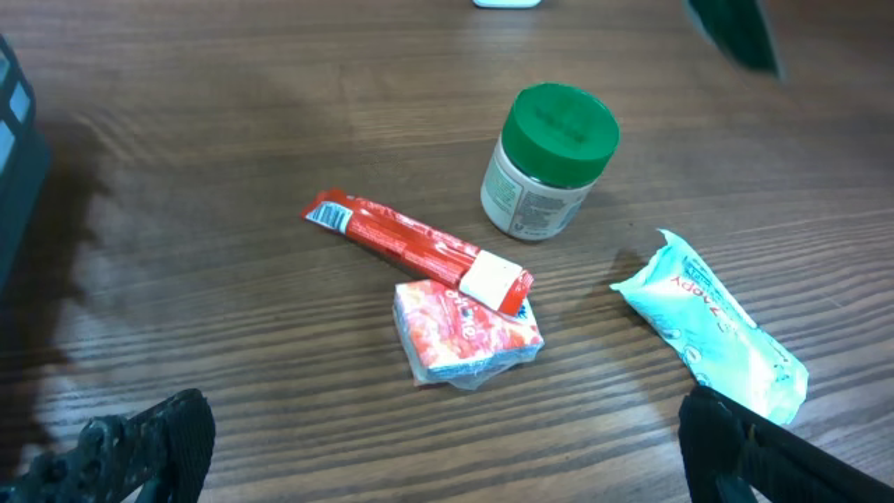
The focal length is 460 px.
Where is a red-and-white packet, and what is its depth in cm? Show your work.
Position in the image: (451, 260)
Edges: (409, 265), (427, 224)
Apparent size = √((427 - 409)² + (265 - 224)²) = 45 px
True size ≈ 2.6 cm
Distance = focal length × true size / apparent size = 460 × 2.6 / 45 = 26.6 cm
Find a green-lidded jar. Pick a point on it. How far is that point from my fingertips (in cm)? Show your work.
Where the fingertips would meet: at (444, 413), depth ≈ 9.5 cm
Green-lidded jar: at (556, 144), depth ≈ 25.0 cm
Forward = object depth - fingertip depth = 25.0 - 9.5 = 15.5 cm
Right of the fingertips ≈ 6.1 cm
Down from the fingertips ≈ -9.3 cm
Straight-line distance = √(forward² + right² + down²) = √(15.5² + 6.1² + (-9.3)²) = 19.1 cm
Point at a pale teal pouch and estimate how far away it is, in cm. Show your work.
Position in the image: (675, 292)
Edges: (648, 264), (792, 418)
Apparent size = √((792 - 648)² + (418 - 264)²) = 211 px
True size ≈ 12.5 cm
Distance = focal length × true size / apparent size = 460 × 12.5 / 211 = 27.3 cm
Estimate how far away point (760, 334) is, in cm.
27.8
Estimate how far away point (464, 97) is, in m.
0.39
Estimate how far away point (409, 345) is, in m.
0.24
